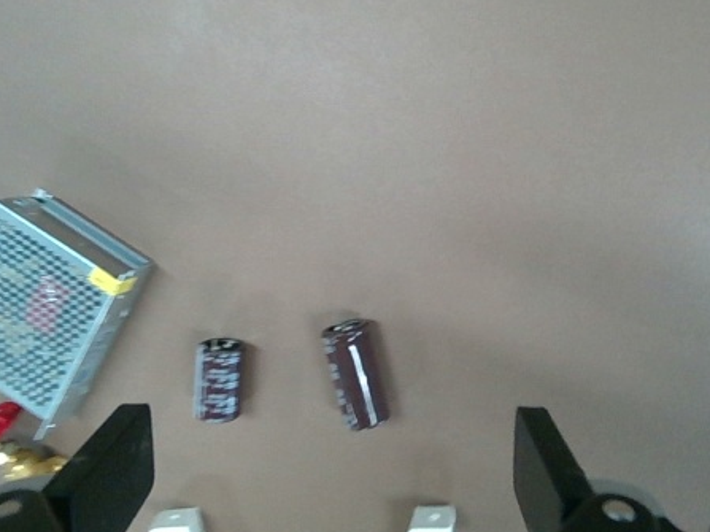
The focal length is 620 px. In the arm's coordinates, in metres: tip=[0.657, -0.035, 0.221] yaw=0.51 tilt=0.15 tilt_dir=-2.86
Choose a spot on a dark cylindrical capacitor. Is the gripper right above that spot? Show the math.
Dark cylindrical capacitor: at (351, 351)
Going straight down, the gripper lands at: (407, 286)
Error right in the picture ≈ -0.033 m
Error up in the picture ≈ -0.037 m
Picture right, in the arm's axes = (cos(yaw), sin(yaw)) = (cos(0.51), sin(0.51)) = (0.873, 0.488)
Picture up, in the arm's axes = (-sin(yaw), cos(yaw)) = (-0.488, 0.873)
Move = error right × picture right + error up × picture up = -0.033 × (0.873, 0.488) + (-0.037) × (-0.488, 0.873) = (-0.011, -0.048) m
New position = tip + move = (0.657, -0.035) + (-0.011, -0.048) = (0.646, -0.083) m
Length of the move = √((-0.011)² + (-0.048)²) = 0.049 m
Lined up (within 0.02 m)? 0.049 ≥ 0.02, so no
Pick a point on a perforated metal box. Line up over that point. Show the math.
Perforated metal box: at (43, 294)
Going straight down, the gripper lands at: (407, 286)
Error right in the picture ≈ -0.227 m
Error up in the picture ≈ -0.002 m
Picture right, in the arm's axes = (cos(yaw), sin(yaw)) = (cos(0.51), sin(0.51)) = (0.873, 0.488)
Picture up, in the arm's axes = (-sin(yaw), cos(yaw)) = (-0.488, 0.873)
Move = error right × picture right + error up × picture up = -0.227 × (0.873, 0.488) + (-0.002) × (-0.488, 0.873) = (-0.197, -0.113) m
New position = tip + move = (0.657, -0.035) + (-0.197, -0.113) = (0.460, -0.148) m
Length of the move = √((-0.197)² + (-0.113)²) = 0.227 m
Lined up already (within 0.02 m)? 0.227 ≥ 0.02, so no
